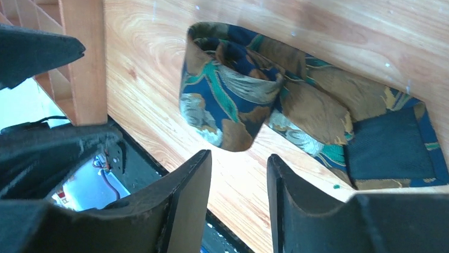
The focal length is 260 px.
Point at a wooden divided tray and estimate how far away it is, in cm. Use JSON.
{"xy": [61, 8], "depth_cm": 31.5}
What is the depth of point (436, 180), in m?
0.16
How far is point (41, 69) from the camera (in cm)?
17.8
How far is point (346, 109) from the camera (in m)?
0.18
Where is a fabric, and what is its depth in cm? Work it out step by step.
Location: (255, 83)
Endpoints: (182, 73), (440, 149)
Span in the image = sqrt((440 - 182)**2 + (149 - 73)**2) = 269 px
True span ~ 17.7 cm
Distance = focal length * true span / span in the image = 260 * 17.7 / 269 = 17.1 cm
